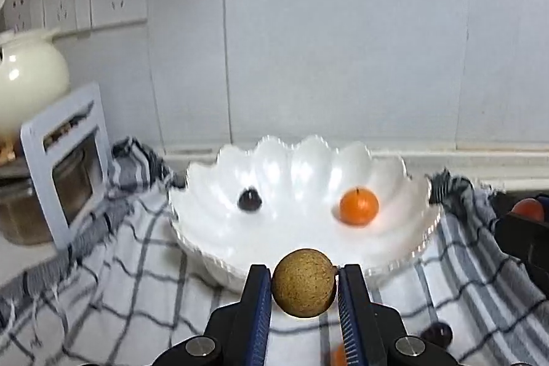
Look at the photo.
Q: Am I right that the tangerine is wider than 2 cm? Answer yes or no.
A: Yes.
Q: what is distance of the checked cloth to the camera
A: 29.7 cm.
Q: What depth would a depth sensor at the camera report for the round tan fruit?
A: 11.4 cm.
